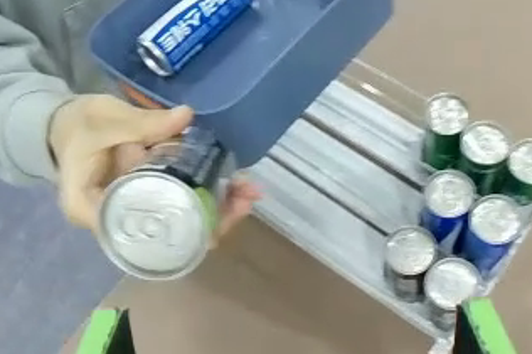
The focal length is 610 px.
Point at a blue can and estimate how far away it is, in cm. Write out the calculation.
Pixel: (182, 32)
Opposite edges: (181, 1), (213, 37)
Size in the image = √((213 - 181)² + (37 - 1)²) = 48 px
Real size ≈ 5.1 cm
Distance from the camera = focal length × real size / size in the image = 610 × 5.1 / 48 = 64.8 cm
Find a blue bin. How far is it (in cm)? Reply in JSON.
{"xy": [250, 95], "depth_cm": 46.9}
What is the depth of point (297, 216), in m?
0.745
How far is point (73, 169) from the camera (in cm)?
34.9
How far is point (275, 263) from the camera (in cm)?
72.4
